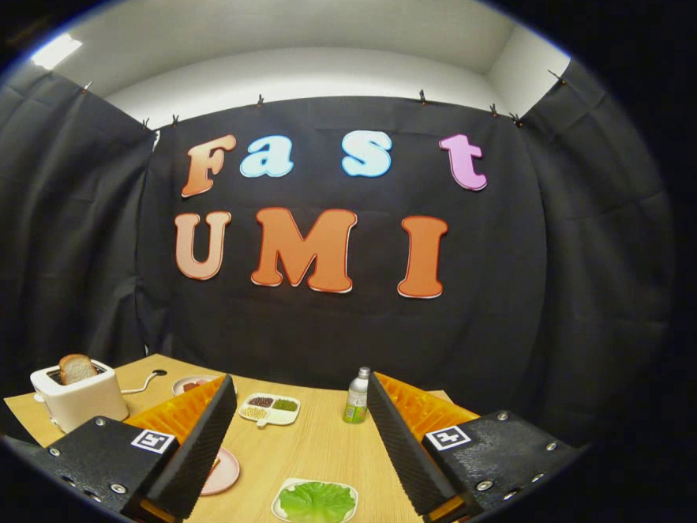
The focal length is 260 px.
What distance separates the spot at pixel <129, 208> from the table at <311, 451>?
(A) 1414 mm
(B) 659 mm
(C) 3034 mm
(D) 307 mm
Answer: A
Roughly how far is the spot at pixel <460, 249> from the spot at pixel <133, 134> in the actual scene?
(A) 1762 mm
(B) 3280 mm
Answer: A
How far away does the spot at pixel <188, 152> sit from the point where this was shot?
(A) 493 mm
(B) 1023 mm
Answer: B
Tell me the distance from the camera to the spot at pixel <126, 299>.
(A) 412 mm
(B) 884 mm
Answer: B
